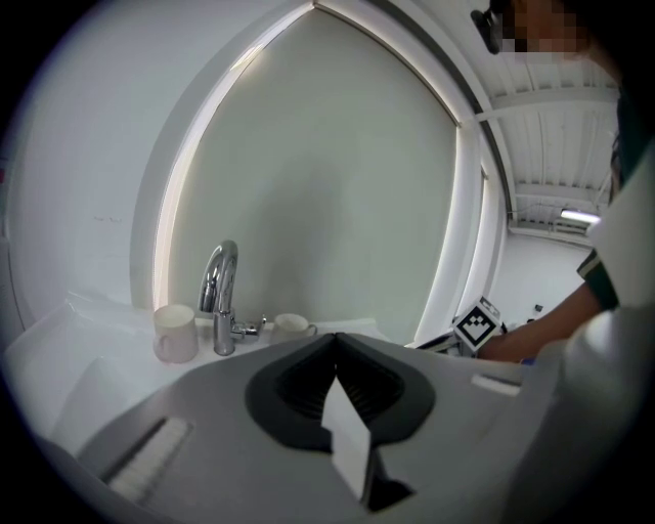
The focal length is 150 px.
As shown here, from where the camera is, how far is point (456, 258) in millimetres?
966

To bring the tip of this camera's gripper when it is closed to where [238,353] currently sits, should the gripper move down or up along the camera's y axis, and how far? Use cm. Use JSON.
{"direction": "down", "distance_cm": 15.3}

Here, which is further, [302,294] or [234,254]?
[302,294]

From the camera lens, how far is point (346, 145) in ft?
1.742

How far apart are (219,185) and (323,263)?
1.439 ft

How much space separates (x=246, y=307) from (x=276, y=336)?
0.239 m

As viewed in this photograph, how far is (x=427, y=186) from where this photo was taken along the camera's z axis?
81.5 cm

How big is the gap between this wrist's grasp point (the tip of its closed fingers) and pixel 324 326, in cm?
37.1

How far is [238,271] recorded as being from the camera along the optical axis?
1.474 ft

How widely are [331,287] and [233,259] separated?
434 mm

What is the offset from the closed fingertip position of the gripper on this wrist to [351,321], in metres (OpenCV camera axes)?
(0.071, 0.162, 0.404)

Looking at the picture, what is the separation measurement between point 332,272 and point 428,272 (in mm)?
793

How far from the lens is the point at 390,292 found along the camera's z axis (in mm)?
812

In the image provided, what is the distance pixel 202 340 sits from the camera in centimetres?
26.1

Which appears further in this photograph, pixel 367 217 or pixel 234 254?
pixel 367 217

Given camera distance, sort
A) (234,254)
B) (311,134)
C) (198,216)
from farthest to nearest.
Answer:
(311,134)
(198,216)
(234,254)

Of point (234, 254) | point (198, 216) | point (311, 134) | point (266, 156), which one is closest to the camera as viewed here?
point (234, 254)

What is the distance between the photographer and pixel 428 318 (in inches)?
42.59

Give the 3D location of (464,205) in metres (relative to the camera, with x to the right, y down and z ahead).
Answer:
(1.061, -0.435, 0.944)

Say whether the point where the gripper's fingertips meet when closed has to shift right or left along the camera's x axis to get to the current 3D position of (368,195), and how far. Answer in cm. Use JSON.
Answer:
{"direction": "right", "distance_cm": 16.4}

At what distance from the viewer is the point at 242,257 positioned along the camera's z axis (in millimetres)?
448

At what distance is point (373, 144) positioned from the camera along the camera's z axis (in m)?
0.584

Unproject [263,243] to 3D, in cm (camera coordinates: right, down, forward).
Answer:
(-20.9, -5.6, 47.1)

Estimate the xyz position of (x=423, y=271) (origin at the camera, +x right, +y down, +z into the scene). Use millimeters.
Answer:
(636, 77, 947)

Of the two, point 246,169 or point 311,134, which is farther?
point 311,134

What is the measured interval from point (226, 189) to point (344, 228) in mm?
430

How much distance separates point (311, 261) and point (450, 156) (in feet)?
4.705
